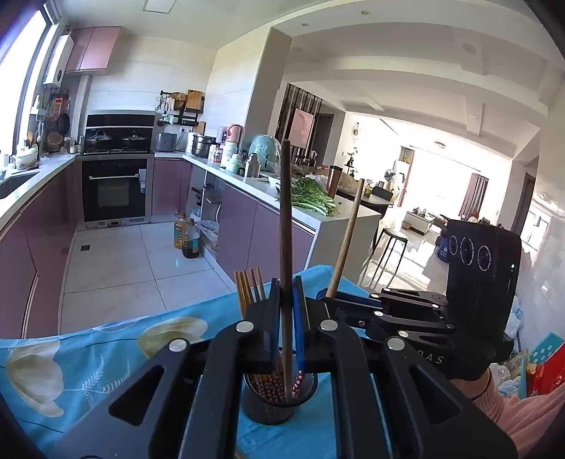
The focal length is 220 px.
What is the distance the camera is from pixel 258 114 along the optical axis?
1.724 metres

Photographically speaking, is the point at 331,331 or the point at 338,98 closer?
the point at 331,331

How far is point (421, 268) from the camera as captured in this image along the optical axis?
118.19 inches

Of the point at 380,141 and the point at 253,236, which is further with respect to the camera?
the point at 380,141

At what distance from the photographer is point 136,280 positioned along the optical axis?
128.8cm

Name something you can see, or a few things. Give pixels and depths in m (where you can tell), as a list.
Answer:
- black metal-mesh holder (279, 406)
- dark chopstick (285, 226): 0.109 m

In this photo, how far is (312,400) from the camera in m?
0.254

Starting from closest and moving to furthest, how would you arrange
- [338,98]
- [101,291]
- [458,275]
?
1. [458,275]
2. [101,291]
3. [338,98]

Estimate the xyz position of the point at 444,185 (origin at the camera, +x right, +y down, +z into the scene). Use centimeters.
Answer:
(391.5, -105.6, 420.8)

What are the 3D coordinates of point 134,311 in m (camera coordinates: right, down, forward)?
(-0.933, 0.515, 1.045)

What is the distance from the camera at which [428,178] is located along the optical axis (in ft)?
14.732

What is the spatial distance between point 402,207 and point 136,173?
18.172 feet

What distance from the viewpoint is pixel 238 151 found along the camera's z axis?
5.827 ft

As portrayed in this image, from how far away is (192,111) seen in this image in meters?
2.300

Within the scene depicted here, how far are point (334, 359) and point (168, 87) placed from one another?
297.8 centimetres

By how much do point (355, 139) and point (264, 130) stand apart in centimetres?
354.7

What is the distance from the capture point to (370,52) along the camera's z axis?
5.400ft

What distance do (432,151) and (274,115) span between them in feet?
13.173
